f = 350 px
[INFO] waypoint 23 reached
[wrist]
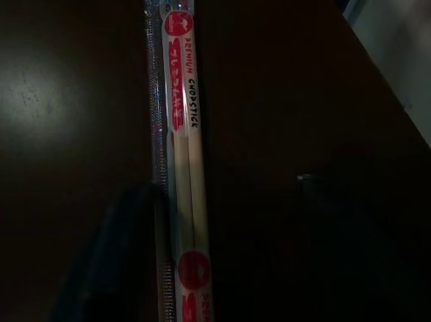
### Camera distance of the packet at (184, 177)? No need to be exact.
The distance from the camera to the packet at (184, 177) is 10 centimetres.

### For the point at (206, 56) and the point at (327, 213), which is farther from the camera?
Seen from the camera, of the point at (206, 56) and the point at (327, 213) the further one is the point at (206, 56).

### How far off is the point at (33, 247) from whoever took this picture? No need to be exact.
Measured from the camera, the point at (33, 247) is 11 centimetres away.

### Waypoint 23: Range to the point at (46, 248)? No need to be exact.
The point at (46, 248) lies at roughly 11 centimetres from the camera.

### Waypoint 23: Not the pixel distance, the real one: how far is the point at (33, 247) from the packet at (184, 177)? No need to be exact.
The distance of the point at (33, 247) from the packet at (184, 177) is about 5 centimetres.

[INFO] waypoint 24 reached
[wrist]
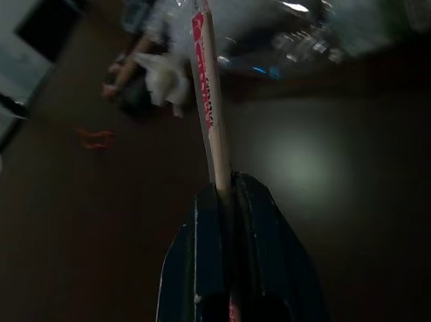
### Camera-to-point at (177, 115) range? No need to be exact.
Along the camera's viewing axis, the point at (177, 115) is 34 centimetres out.

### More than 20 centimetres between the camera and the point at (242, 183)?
No.

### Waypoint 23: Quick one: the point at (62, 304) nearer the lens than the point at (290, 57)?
Yes.

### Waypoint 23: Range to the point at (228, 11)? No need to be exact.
The estimated depth of the point at (228, 11) from the camera is 13 centimetres.

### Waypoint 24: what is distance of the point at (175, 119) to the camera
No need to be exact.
From where the picture was taken, the point at (175, 119) is about 34 centimetres away.

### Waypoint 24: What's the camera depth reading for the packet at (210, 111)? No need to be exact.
From the look of it, the packet at (210, 111) is 10 centimetres from the camera.

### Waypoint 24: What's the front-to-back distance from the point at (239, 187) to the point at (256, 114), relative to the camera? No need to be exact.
The additional distance from the camera to the point at (256, 114), beyond the point at (239, 187), is 17 centimetres.

